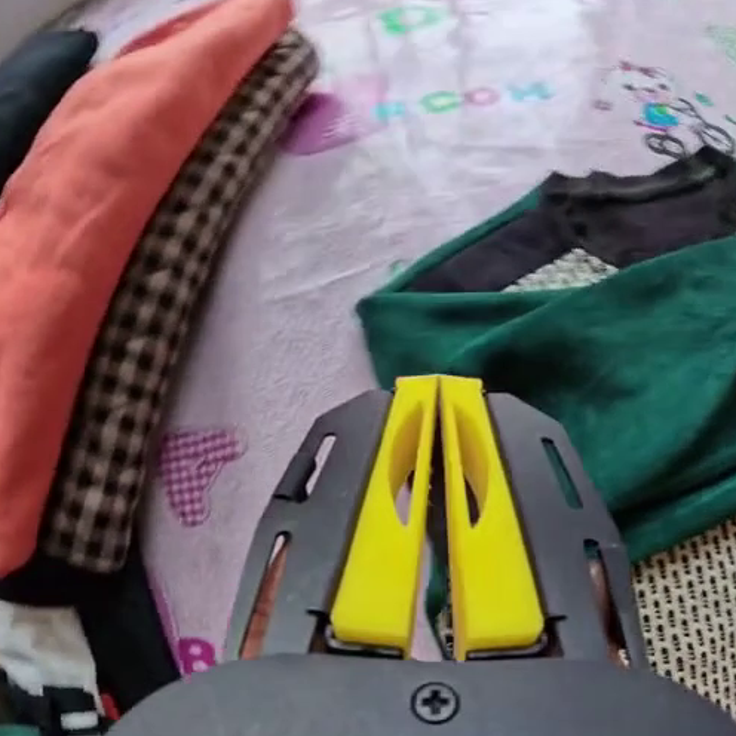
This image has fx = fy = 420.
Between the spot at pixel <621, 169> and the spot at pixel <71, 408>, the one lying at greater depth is the spot at pixel <621, 169>.
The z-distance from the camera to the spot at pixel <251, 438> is 13.7in.
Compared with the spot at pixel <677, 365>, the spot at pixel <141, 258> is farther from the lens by 2.2in.
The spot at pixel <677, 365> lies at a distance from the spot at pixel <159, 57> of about 20.6in.
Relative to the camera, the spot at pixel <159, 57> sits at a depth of 11.9in.
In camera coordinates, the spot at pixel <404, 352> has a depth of 11.9in.
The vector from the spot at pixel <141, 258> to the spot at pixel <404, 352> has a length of 9.2in.
